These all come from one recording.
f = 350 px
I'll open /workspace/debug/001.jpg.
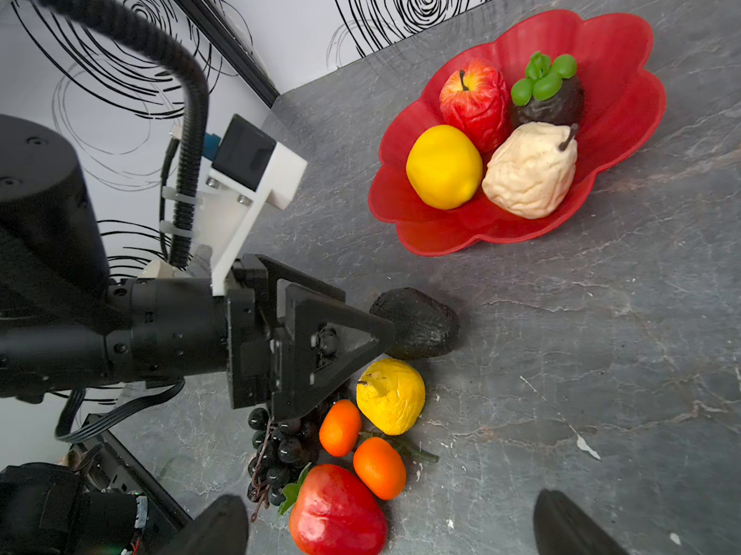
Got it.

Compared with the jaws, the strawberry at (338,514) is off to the left.
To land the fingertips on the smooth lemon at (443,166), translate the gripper 5.4 centimetres to the right, 5.3 centimetres up and 27.6 centimetres forward.
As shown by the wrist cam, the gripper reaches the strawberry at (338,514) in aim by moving down.
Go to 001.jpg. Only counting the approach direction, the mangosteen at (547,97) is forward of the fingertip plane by 26.4 centimetres.
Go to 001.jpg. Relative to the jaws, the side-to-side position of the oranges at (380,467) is 0.4 centimetres to the left.
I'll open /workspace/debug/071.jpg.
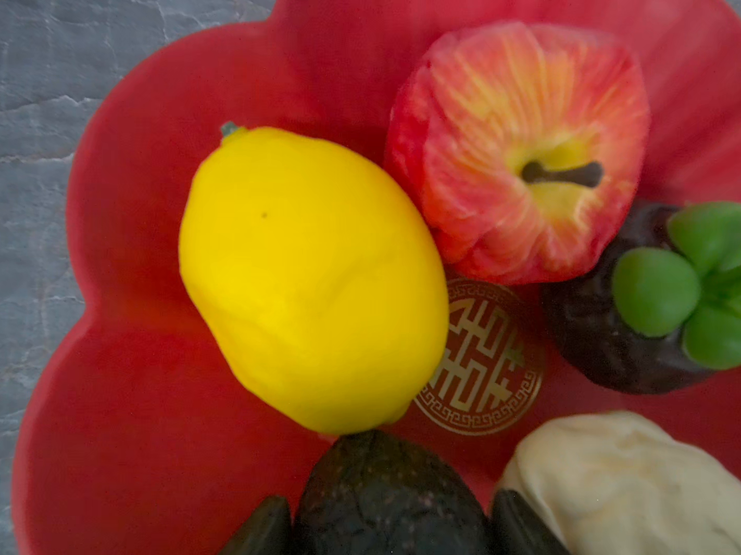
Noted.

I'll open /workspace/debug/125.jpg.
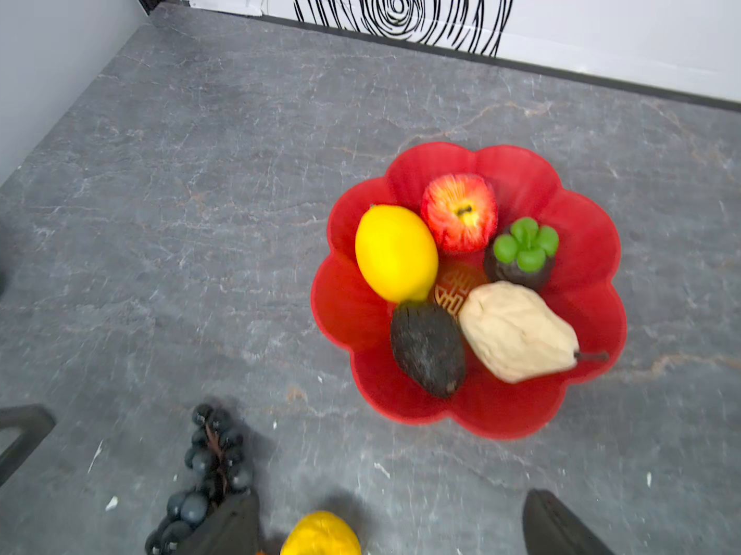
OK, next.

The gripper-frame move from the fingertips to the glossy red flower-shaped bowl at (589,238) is 17.4 centimetres to the right, 0.4 centimetres up and 22.8 centimetres forward.
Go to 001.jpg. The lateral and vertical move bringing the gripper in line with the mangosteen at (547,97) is 13.3 centimetres to the right and 10.4 centimetres up.
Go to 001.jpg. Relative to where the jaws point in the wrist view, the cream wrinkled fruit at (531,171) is 5.9 centimetres up.
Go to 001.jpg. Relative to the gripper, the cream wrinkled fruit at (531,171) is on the right.
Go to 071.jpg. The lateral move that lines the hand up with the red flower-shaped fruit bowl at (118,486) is 6.8 centimetres to the left.
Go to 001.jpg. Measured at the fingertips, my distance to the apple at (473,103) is 33.0 centimetres.
